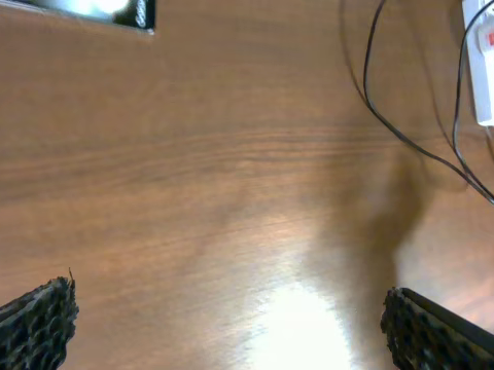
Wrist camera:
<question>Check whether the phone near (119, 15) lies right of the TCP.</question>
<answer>No</answer>
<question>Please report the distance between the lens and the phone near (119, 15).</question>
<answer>About 32.6 cm</answer>
